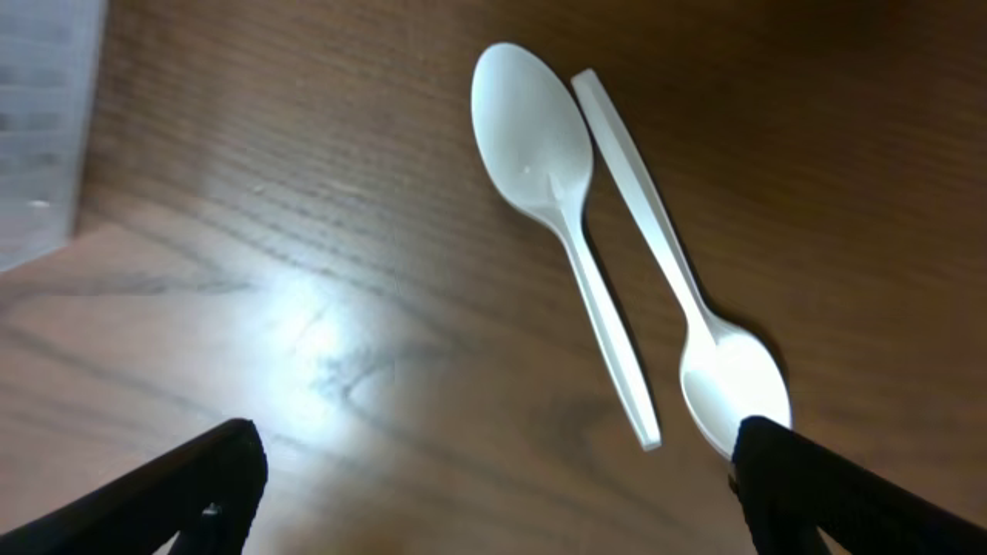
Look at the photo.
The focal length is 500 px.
I need to center on the spoon near [529, 128]. Shift left or right? right
What planar move lines the claw up with the white basket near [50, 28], no forward motion? In metres, please. Just the number. Count left and up as positive. 0.15, 0.08
How far forward is the spoon near [529, 128], measured from the fingertips along where the gripper points? In metres, please. Just the number. 0.11
The white basket — depth? In metres, please. Just the number. 0.16
